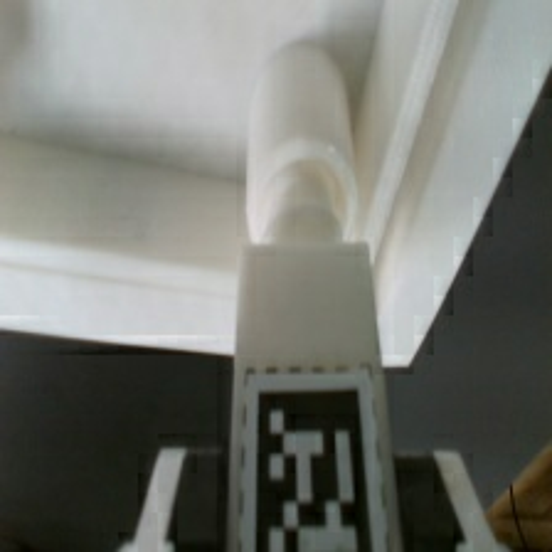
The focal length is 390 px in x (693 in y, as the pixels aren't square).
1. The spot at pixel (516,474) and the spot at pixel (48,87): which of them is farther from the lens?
The spot at pixel (516,474)
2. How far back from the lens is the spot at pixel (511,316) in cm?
19cm
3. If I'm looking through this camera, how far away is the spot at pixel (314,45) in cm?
12cm
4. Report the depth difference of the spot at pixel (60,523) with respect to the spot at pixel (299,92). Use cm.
19cm
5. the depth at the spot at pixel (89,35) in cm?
12cm
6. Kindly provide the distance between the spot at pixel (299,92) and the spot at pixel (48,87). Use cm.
8cm
